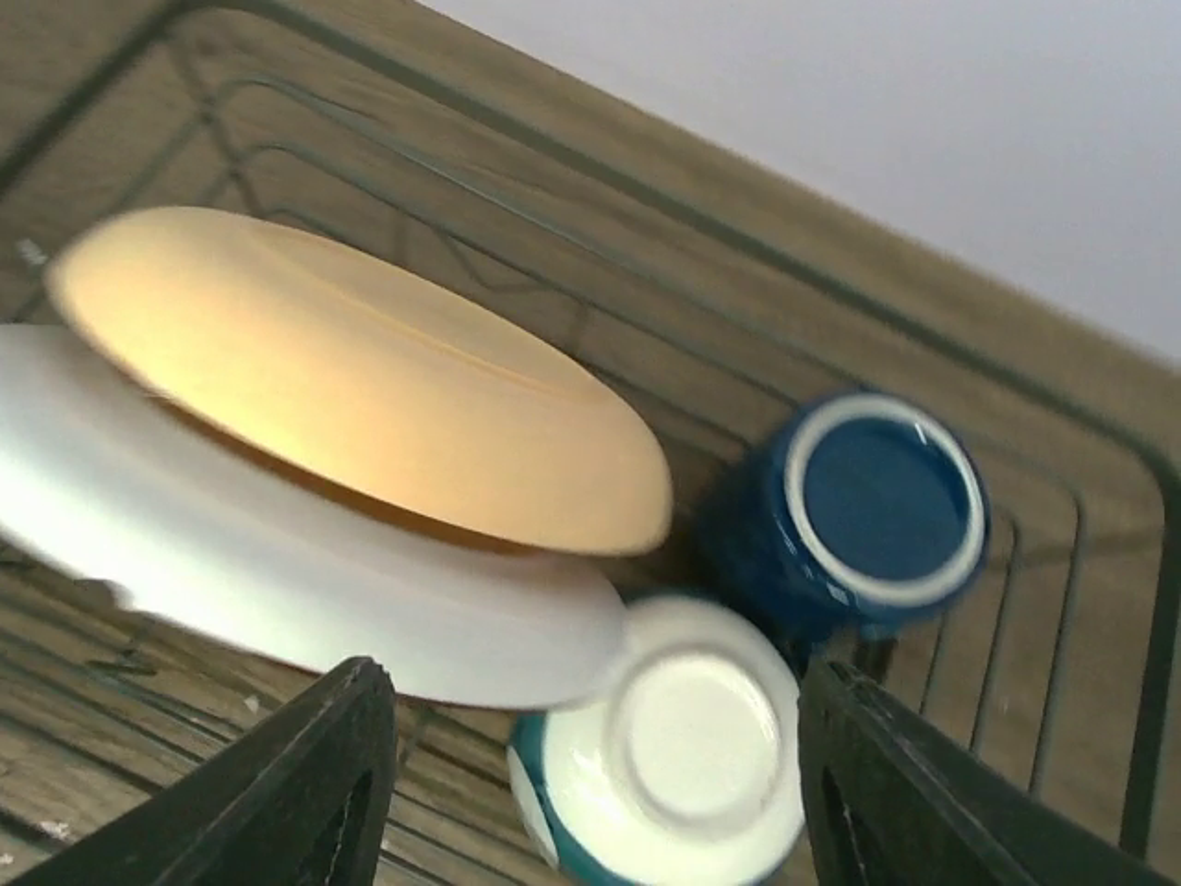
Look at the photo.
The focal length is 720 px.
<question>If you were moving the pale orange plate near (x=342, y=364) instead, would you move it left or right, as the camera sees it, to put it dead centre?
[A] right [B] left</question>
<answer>A</answer>
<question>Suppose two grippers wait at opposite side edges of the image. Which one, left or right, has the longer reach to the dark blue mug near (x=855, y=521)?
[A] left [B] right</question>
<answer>A</answer>
